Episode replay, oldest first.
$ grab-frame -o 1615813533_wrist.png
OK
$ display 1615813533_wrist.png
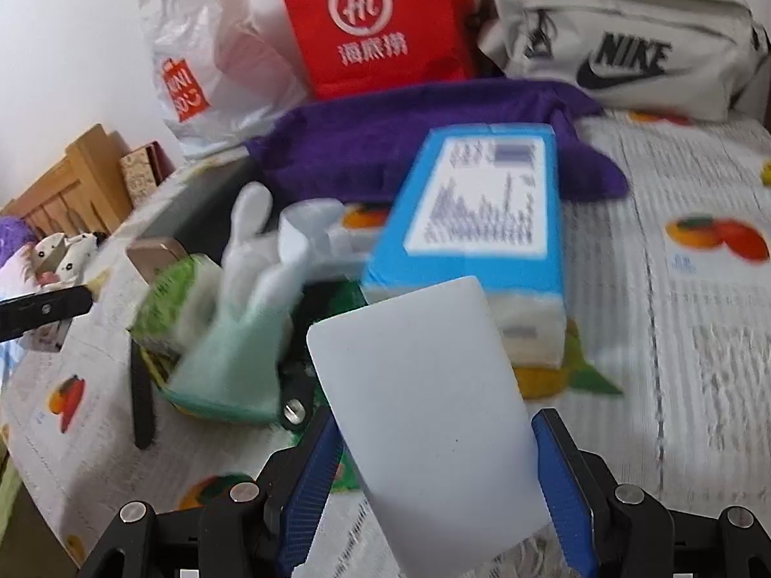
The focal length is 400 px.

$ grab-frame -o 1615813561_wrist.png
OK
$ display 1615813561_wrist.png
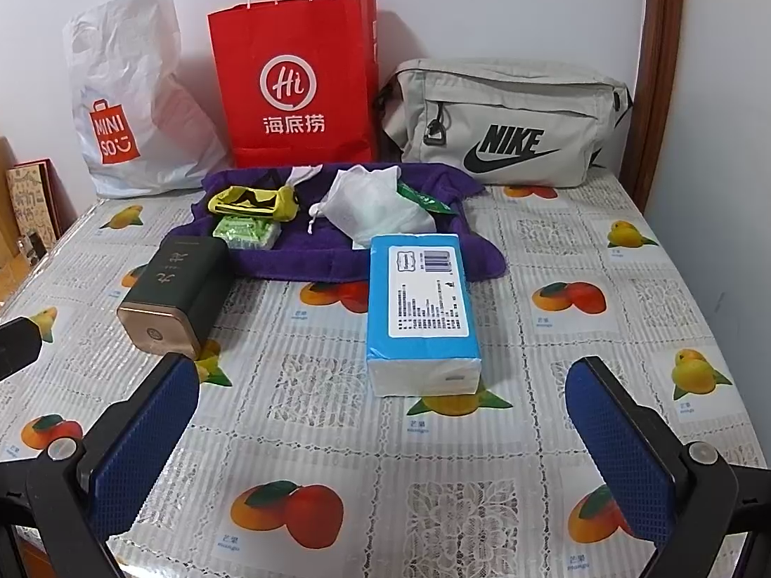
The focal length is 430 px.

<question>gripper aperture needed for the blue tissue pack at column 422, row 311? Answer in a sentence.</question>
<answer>The real-world width of the blue tissue pack at column 422, row 311 is close to 0.086 m.</answer>
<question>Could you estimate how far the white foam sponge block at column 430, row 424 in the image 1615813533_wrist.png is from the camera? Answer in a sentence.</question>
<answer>The range from the camera to the white foam sponge block at column 430, row 424 in the image 1615813533_wrist.png is 0.102 m.</answer>
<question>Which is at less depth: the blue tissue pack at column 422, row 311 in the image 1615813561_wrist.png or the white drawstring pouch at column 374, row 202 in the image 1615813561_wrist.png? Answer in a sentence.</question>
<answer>Measured from the camera, the closer of the blue tissue pack at column 422, row 311 in the image 1615813561_wrist.png and the white drawstring pouch at column 374, row 202 in the image 1615813561_wrist.png is the blue tissue pack.</answer>
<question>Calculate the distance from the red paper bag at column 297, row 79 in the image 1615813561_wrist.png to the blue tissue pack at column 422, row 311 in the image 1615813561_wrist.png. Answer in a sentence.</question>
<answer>distance from the red paper bag at column 297, row 79 in the image 1615813561_wrist.png to the blue tissue pack at column 422, row 311 in the image 1615813561_wrist.png is roughly 0.395 m</answer>
